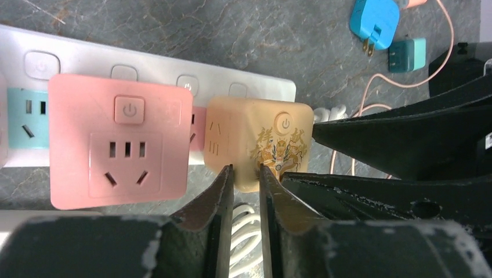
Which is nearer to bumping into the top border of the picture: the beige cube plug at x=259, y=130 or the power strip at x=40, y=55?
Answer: the power strip
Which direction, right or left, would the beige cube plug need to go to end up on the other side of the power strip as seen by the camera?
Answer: left
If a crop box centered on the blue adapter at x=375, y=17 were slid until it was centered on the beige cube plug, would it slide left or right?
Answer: left
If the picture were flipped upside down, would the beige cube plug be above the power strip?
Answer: yes
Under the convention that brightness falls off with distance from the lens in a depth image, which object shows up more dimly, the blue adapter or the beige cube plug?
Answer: the blue adapter
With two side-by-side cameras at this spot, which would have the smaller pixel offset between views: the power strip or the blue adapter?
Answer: the blue adapter
